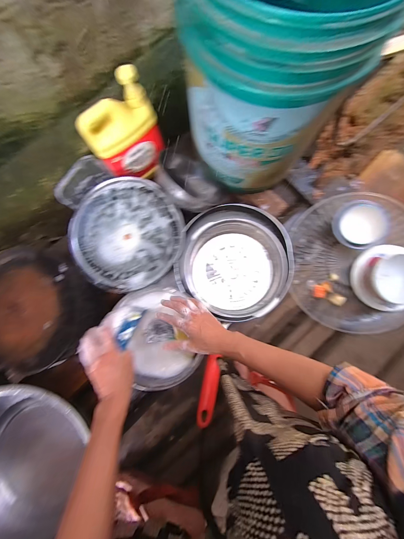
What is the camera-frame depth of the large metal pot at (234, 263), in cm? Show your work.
Opposite edges: (173, 266), (294, 266)
Real span across the line of sight ≈ 30.2 cm
Apparent span = 294 - 173 = 121 px
Focal length ≈ 220 px
Distance from the camera = focal length × real span / apparent span = 220 × 30.2 / 121 = 54.9 cm
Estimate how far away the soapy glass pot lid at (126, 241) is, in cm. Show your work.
Opposite edges: (67, 234), (185, 234)
Real span across the line of sight ≈ 27.7 cm
Apparent span = 185 - 67 = 118 px
Distance from the camera = focal length × real span / apparent span = 220 × 27.7 / 118 = 51.6 cm
